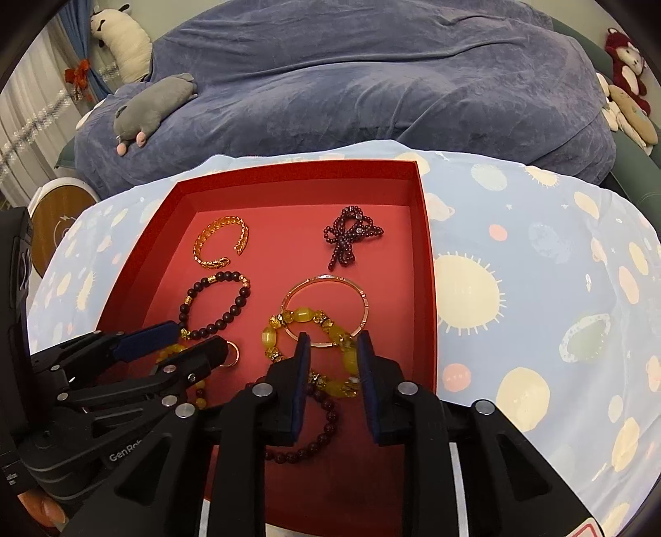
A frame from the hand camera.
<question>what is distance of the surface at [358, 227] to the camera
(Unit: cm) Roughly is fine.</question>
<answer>I'd say 20 cm.</answer>
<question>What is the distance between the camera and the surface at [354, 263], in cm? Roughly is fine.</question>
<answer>Somewhere near 19 cm.</answer>
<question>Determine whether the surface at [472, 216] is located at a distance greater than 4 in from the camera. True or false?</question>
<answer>True</answer>
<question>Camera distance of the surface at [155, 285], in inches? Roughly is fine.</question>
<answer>Roughly 8 in from the viewpoint.</answer>
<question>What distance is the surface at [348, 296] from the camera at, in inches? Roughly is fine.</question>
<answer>Maybe 7 in.</answer>
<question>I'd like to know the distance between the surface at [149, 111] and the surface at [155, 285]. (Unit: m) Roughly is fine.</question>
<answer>My estimate is 0.92 m.</answer>
